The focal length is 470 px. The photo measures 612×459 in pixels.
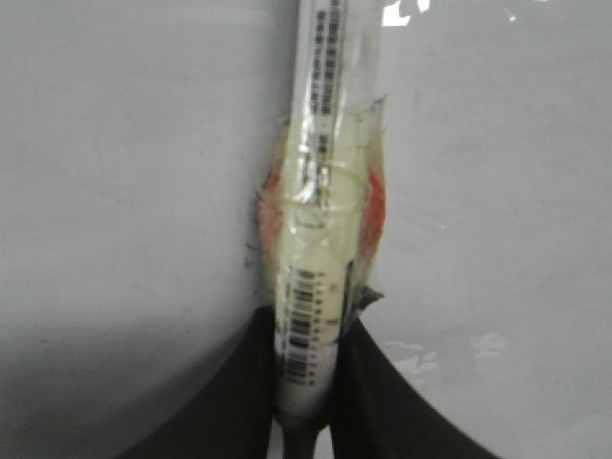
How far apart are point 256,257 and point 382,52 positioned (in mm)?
55

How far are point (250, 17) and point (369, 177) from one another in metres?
0.04

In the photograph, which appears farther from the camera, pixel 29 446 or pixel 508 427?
pixel 508 427

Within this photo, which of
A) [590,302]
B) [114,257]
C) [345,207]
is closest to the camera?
[345,207]

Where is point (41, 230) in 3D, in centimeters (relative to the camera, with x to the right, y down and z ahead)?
(-5.8, 0.4, 10.4)

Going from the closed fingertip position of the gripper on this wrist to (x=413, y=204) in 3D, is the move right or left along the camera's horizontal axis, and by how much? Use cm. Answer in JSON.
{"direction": "right", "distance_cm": 2.7}

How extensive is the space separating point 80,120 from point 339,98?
0.06 metres

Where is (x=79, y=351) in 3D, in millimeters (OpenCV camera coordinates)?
(-54, 34, 114)

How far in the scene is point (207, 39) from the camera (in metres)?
0.10

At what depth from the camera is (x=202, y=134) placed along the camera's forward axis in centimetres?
10.3

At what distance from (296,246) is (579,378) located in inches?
4.25

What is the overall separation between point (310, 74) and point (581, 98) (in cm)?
7.2

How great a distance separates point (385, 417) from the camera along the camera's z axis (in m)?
0.07

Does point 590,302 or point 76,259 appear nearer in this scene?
point 76,259

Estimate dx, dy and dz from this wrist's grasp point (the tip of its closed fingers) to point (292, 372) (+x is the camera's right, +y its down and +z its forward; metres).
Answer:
(-0.002, -0.001, -0.022)

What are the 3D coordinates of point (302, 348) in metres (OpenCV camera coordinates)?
(-0.001, 0.027, 0.093)

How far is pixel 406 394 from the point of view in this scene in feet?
0.26

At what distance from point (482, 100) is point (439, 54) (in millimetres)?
16

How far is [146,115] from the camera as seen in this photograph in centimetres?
10.0

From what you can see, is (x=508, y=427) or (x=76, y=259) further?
(x=508, y=427)

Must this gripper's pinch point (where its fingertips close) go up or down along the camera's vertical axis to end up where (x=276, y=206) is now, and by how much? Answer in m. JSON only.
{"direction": "up", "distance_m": 0.034}

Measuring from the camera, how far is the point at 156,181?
10.4cm

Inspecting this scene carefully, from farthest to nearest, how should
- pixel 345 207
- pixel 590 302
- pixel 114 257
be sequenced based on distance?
pixel 590 302, pixel 114 257, pixel 345 207

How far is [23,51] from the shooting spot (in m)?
0.09

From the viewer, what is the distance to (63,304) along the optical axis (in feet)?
0.36

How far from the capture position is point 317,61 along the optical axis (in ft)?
0.28

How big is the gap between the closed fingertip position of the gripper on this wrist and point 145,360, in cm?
4.0
